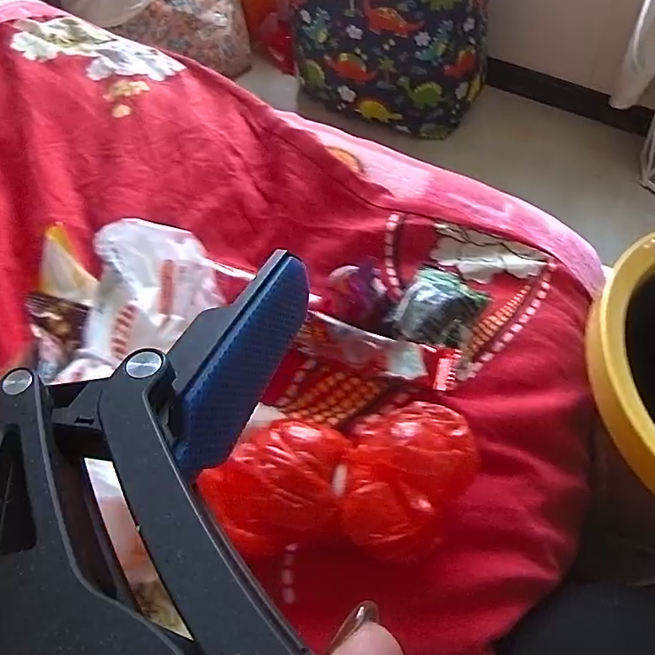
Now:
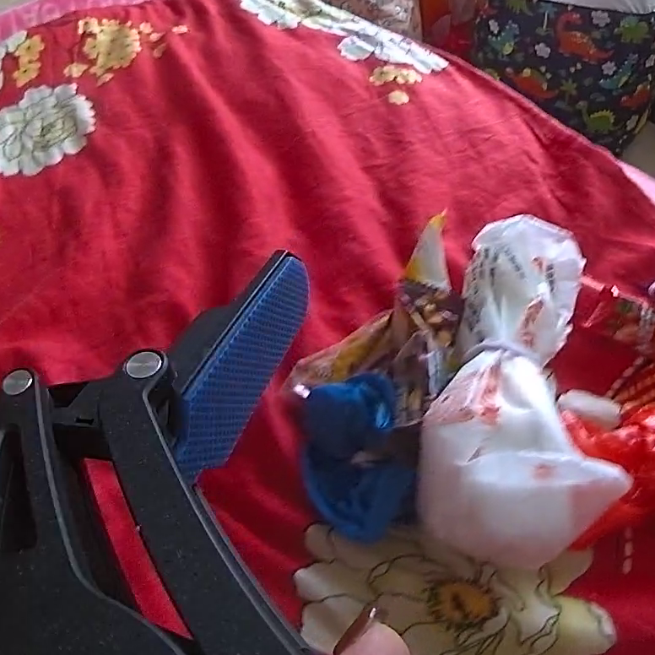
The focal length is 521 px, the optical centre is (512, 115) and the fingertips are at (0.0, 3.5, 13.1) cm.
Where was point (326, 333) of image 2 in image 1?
[16, 350]
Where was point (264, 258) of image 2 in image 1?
out of view
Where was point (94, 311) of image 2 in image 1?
out of view
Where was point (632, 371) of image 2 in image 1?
[303, 376]
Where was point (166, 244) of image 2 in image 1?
out of view
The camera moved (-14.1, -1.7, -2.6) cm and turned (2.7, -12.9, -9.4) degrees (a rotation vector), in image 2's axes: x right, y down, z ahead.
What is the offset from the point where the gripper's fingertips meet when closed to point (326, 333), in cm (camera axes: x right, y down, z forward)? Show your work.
Same point in image 1: (16, 350)
Lens distortion: too large to triangulate
Depth by eye ≈ 23.1 cm
Right of the camera ≈ -9.3 cm
Down from the camera ≈ 10.9 cm
Offset = (right, down, depth) - fingertips = (-9.3, 10.9, 23.1) - (0.0, 3.5, 13.1) = (-9.3, 7.4, 10.0) cm
Between the fingers? no
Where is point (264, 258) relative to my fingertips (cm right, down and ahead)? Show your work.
Same point in image 1: out of view, so can't triangulate
Depth by eye ≈ 23.4 cm
Right of the camera ≈ -12.5 cm
Down from the camera ≈ 7.2 cm
Offset = (right, down, depth) - fingertips = (-12.5, 7.2, 23.4) - (0.0, 3.5, 13.1) = (-12.5, 3.7, 10.3) cm
Between the fingers? no
